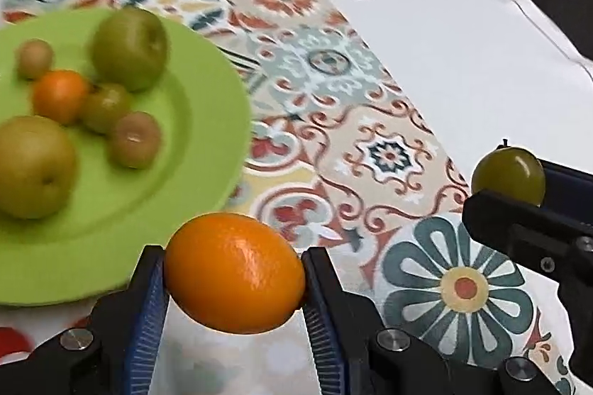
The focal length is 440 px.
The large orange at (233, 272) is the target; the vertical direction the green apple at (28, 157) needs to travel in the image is down.
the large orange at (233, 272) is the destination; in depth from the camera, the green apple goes closer
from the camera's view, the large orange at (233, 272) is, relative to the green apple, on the right.
